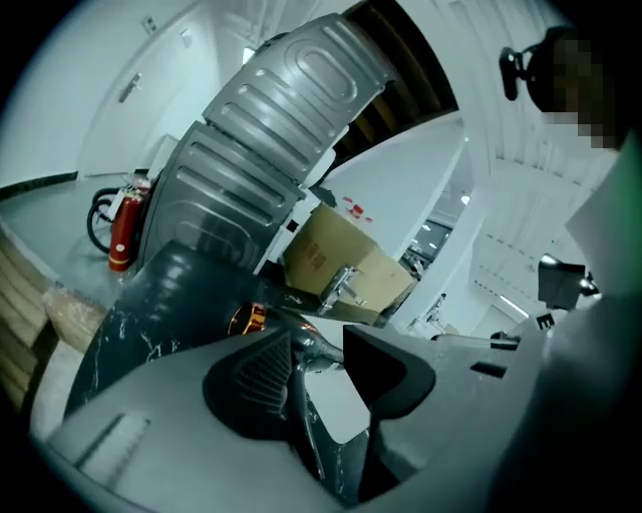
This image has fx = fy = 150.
<question>I'm trying to figure out if point x=373, y=305 or point x=196, y=236 is closer to the camera. Which?</question>
<answer>Point x=196, y=236.</answer>
<question>Depth reading at point x=251, y=143 (cm)?</question>
<answer>44.4 cm.</answer>
<question>Which one is closer up, point x=428, y=221 or point x=375, y=156?</question>
<answer>Point x=375, y=156.</answer>
<question>Please give distance of point x=194, y=213 from point x=196, y=236. Report lengths in cm.</question>
<answer>9.2 cm.</answer>
<question>what depth is point x=359, y=177 at
Report lengths in cm.</question>
<answer>171.1 cm.</answer>
<question>Estimate depth: point x=194, y=213. Report lengths in cm.</question>
<answer>45.9 cm.</answer>
